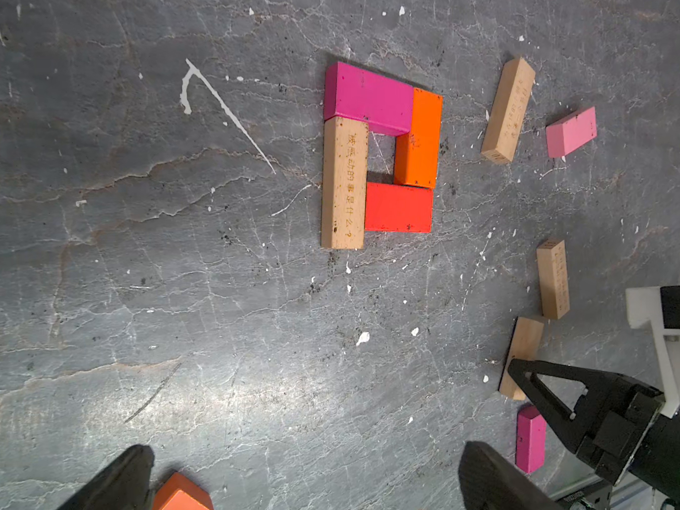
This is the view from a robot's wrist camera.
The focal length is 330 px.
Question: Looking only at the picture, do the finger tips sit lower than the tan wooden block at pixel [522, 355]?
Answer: Yes.

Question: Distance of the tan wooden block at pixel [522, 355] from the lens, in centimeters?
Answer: That's 33.1 cm.

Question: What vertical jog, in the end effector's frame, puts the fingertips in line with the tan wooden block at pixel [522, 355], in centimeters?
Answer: The gripper should go 12.5 cm down.

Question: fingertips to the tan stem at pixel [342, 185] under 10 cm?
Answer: No

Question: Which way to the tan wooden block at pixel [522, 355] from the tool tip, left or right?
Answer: My answer: right.

